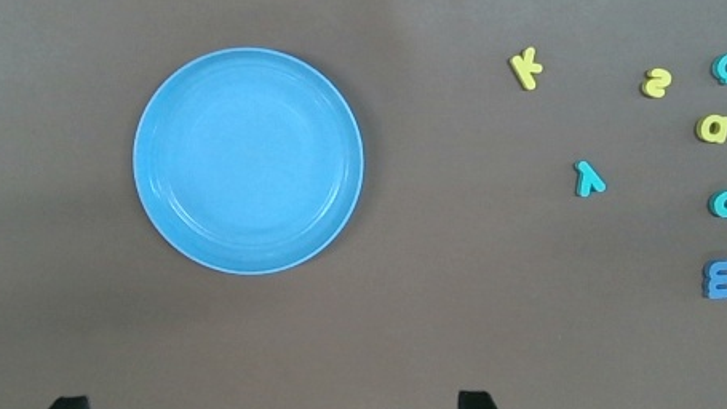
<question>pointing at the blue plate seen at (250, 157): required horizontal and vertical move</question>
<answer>Move 4.9 centimeters left and 4.1 centimeters up.</answer>
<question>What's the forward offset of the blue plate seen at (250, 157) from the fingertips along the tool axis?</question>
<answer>39.1 centimeters ahead.</answer>
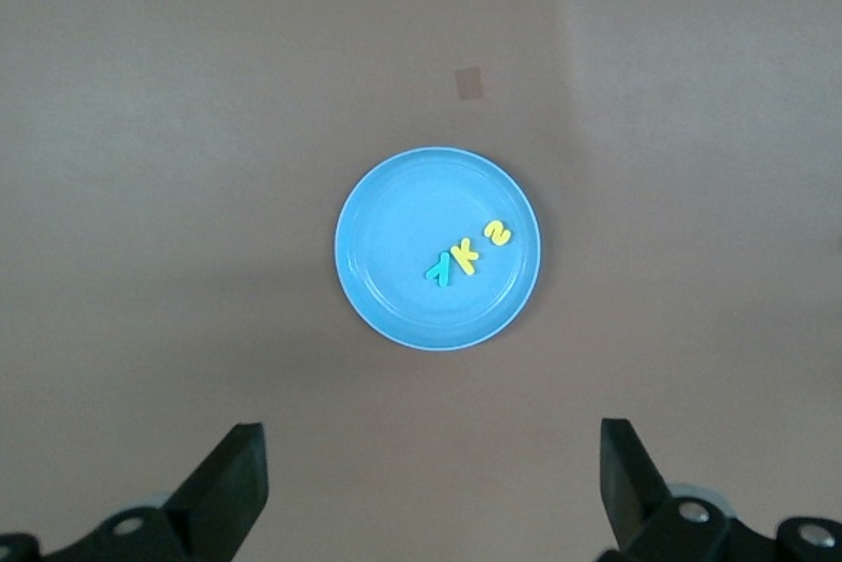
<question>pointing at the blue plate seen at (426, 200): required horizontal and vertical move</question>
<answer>Move 3.4 centimeters left and 4.5 centimeters up.</answer>
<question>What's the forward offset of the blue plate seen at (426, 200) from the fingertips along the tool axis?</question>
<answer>39.8 centimeters ahead.</answer>
